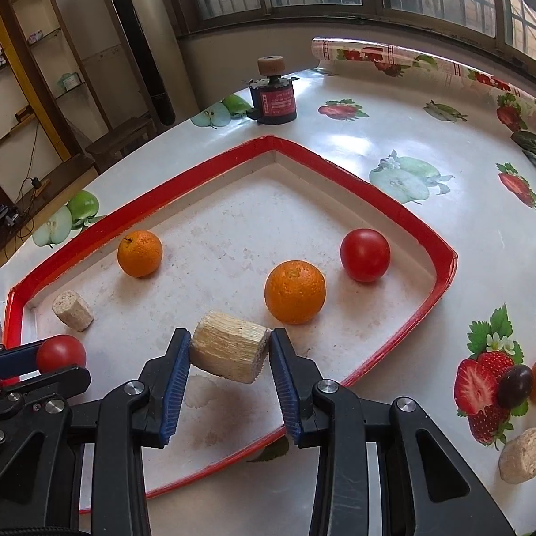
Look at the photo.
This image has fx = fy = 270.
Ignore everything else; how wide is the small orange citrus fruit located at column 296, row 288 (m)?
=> 0.033
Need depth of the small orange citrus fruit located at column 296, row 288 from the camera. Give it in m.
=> 0.135
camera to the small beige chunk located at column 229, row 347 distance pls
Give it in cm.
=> 11.1
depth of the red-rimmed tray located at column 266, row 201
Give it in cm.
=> 22.3
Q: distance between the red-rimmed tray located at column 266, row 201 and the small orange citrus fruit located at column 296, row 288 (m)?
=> 0.110
